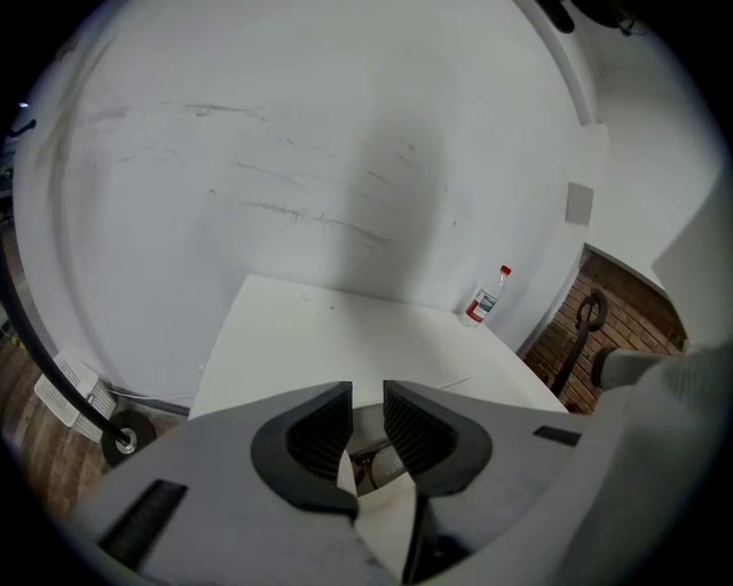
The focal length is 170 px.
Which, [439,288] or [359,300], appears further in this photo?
[439,288]

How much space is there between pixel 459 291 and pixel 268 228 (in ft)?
1.943

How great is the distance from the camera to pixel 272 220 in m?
0.286

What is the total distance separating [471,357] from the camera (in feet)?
1.228

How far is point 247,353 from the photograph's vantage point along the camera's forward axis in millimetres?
181

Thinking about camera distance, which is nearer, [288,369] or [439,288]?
[288,369]

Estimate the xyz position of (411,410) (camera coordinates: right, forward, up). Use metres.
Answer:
(0.022, 0.072, -0.057)

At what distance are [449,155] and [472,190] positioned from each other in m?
0.122

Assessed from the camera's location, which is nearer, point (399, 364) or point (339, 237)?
point (399, 364)

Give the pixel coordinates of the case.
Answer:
[377,465]

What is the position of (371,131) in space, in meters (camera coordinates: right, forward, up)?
(0.009, 0.256, 0.305)

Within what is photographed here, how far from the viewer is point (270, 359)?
189 mm

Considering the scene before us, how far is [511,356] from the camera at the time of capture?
47.1 cm

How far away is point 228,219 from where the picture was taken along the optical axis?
0.254m

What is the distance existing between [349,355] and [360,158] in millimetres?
351

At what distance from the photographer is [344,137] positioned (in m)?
0.251

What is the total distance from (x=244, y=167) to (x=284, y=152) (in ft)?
0.246

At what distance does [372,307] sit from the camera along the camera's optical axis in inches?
15.76
